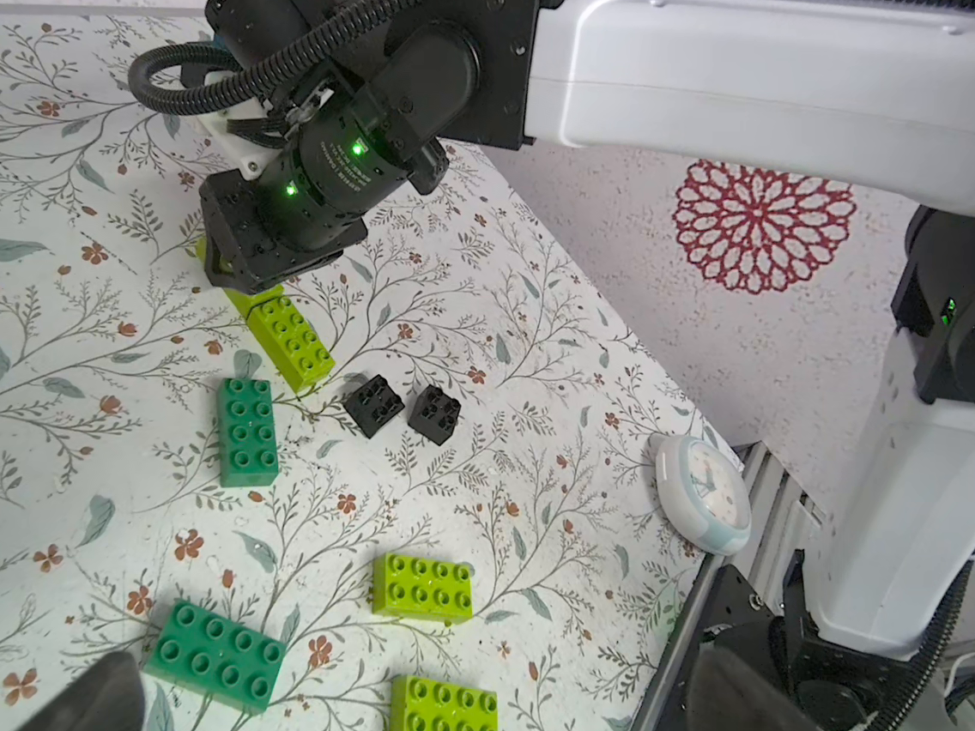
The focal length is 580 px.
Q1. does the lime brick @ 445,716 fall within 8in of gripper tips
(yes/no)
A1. no

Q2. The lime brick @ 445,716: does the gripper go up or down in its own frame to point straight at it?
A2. down

